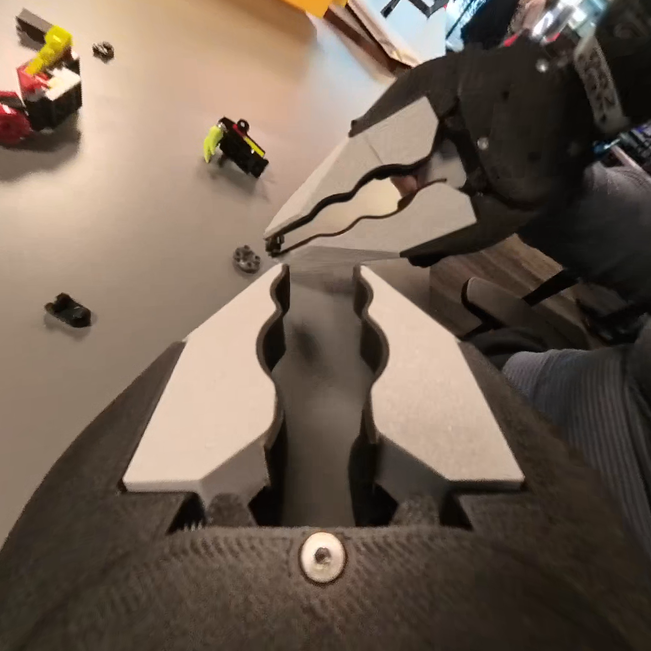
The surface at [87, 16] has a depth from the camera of 23.9 centimetres.
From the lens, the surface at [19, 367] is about 12.5 centimetres away.
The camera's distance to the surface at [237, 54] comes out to 32.4 centimetres.
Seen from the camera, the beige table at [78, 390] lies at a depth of 13.1 centimetres.
